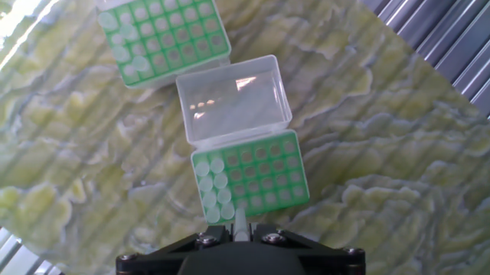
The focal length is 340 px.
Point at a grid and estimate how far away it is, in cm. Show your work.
Position in the image: (165, 34)
Opposite edges: (112, 52), (218, 14)
Span in pixels = √((218 − 112)² + (52 − 14)²) = 113 px
True span ≈ 12.0 cm
Distance from the camera = focal length × true span ÷ span in pixels = 340 × 12.0 ÷ 113 = 36.1 cm
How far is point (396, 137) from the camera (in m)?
0.54
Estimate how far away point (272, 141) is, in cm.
39.6
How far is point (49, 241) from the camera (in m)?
0.53
